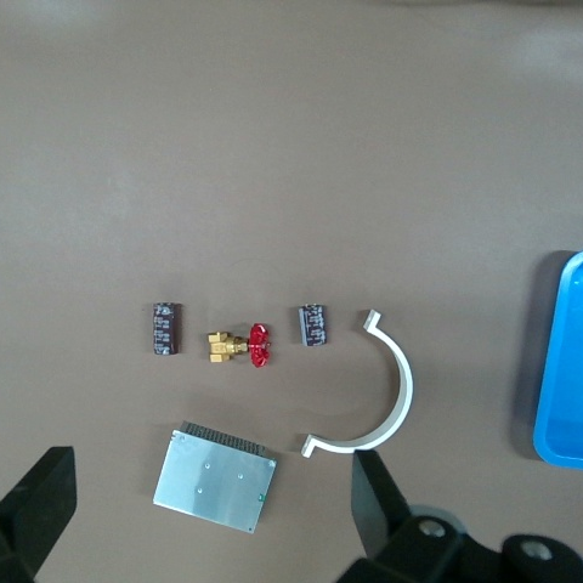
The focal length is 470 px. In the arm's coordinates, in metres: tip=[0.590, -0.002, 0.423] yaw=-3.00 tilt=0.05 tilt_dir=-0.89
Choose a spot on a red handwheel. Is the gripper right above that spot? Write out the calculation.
Red handwheel: pixel (259, 343)
Going straight down, the gripper lands at: (244, 331)
Offset right in the picture ~ 0.018 m
Offset up in the picture ~ -0.010 m
Picture right, in the arm's axes = (cos(yaw), sin(yaw)) = (cos(-3.00), sin(-3.00)) = (-0.990, -0.141)
Picture up, in the arm's axes = (-sin(yaw), cos(yaw)) = (0.141, -0.990)
Move = offset right * picture right + offset up * picture up = 0.018 * (-0.990, -0.141) + (-0.010) * (0.141, -0.990) = (-0.019, 0.007) m
Target = tip + move = (0.590, -0.002) + (-0.019, 0.007) = (0.571, 0.005) m
Length of the move = sqrt((-0.019)**2 + 0.007**2) = 0.02025 m
Lined up (within 0.02 m)? 0.02025 >= 0.02, so no
